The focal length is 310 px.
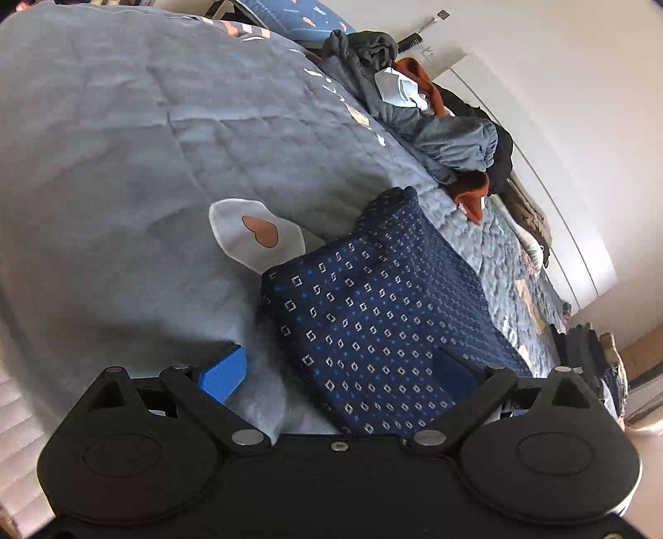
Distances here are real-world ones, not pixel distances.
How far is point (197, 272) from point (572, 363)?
1.047 meters

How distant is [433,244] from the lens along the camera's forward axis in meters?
0.331

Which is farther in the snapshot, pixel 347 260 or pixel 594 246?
pixel 594 246

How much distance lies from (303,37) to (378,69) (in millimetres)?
390

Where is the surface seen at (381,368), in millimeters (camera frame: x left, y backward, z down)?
(-25, -177, 57)

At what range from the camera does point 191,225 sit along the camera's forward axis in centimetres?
15.3

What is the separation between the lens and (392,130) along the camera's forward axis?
571 mm

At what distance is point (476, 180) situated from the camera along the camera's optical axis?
24.15 inches

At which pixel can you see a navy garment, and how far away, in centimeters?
(372,307), 18.5 centimeters

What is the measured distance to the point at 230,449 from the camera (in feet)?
0.184

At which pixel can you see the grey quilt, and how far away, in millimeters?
[124,137], 144 millimeters

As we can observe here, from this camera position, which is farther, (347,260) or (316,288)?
(347,260)

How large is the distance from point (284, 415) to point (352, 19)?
229.1 centimetres

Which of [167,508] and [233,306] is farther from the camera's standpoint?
[233,306]

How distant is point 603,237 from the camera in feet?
4.465

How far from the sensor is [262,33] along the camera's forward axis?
16.30 inches

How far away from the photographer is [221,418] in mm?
67

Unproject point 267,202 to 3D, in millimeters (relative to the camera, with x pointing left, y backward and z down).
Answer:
(50, -209, -49)

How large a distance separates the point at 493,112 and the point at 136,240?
5.996ft
